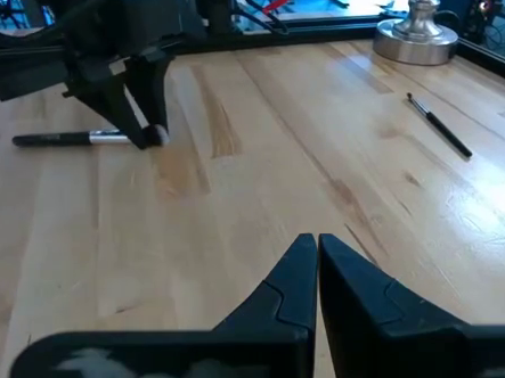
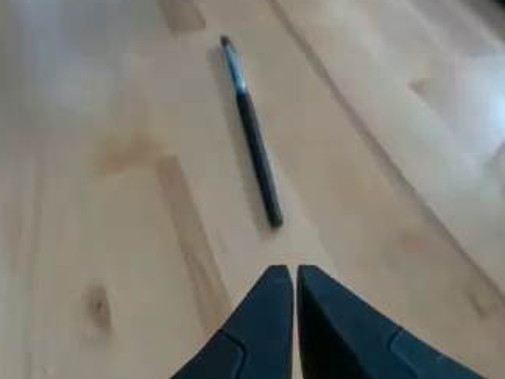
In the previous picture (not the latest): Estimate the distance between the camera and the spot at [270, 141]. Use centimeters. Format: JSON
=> {"value_cm": 37.0}
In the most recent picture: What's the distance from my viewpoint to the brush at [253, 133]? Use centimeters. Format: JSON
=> {"value_cm": 24.5}
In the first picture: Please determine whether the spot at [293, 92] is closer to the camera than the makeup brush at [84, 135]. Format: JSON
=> {"value": false}
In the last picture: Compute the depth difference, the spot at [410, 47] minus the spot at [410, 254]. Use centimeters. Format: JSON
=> {"value_cm": 9.1}
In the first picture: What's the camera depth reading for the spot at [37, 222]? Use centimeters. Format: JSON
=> {"value_cm": 28.7}
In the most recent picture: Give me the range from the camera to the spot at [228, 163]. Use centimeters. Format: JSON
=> {"value_cm": 23.8}
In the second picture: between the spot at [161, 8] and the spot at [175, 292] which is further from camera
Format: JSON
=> {"value": "spot at [161, 8]"}
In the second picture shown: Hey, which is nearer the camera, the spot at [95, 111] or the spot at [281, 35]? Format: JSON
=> {"value": "spot at [95, 111]"}
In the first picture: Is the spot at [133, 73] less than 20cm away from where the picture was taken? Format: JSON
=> {"value": false}
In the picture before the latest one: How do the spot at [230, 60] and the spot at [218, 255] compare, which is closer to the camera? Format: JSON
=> {"value": "spot at [218, 255]"}
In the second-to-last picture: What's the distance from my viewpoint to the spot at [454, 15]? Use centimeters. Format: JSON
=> {"value_cm": 61.4}
